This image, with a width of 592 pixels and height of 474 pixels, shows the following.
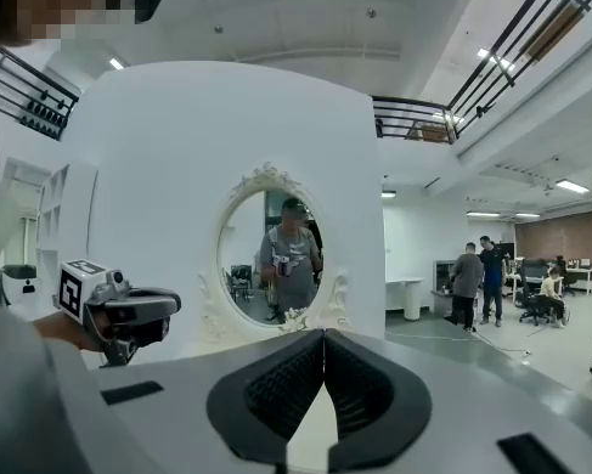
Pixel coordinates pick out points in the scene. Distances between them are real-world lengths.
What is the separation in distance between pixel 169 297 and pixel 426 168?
117.37 inches

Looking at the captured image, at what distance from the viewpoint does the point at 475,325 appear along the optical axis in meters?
2.08

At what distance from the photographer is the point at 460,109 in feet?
5.93

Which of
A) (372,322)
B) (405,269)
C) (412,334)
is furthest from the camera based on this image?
(405,269)

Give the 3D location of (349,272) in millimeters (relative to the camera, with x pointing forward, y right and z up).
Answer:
(668, 201, -137)

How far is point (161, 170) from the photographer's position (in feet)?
2.76

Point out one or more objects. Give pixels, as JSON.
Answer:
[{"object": "mirror", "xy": [277, 257]}]

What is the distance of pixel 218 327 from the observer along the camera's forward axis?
720 millimetres

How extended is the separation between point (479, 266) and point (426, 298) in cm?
117.3

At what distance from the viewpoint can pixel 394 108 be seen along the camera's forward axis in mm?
2291

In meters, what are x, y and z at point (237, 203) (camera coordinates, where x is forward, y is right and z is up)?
(0.774, -0.248, 0.141)

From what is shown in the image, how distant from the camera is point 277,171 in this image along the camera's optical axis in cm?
70.8

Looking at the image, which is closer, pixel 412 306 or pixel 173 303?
pixel 173 303

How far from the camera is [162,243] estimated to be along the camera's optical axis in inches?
31.24

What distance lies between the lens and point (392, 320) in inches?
106.84

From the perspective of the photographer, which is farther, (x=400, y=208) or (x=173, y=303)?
(x=400, y=208)

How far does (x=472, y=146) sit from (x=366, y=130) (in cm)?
227.6

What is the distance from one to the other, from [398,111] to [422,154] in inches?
34.47
